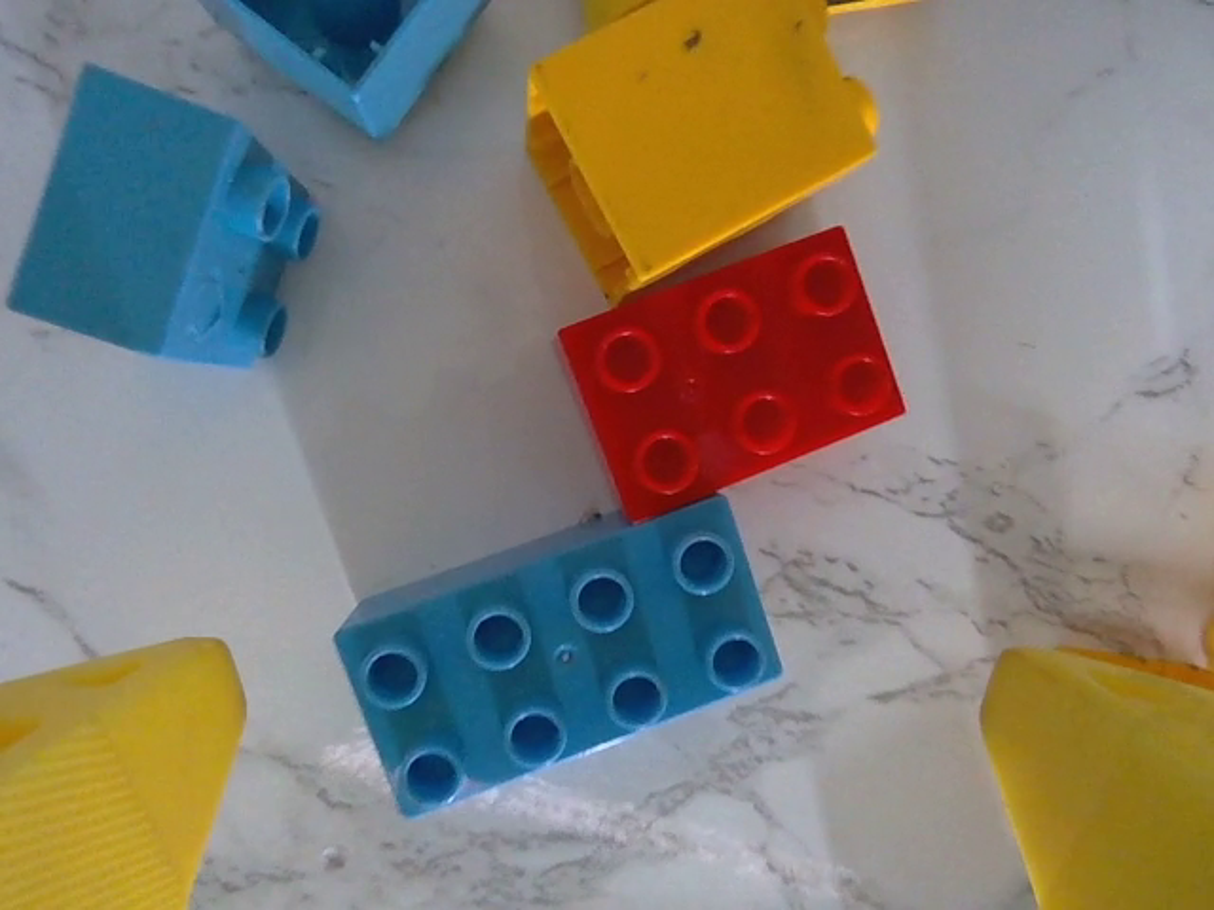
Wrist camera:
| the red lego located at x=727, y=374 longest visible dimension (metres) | 0.047 |
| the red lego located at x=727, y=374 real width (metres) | 0.031 |
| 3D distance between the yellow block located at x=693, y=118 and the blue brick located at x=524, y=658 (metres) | 0.081 |
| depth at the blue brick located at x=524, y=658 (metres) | 0.112 |
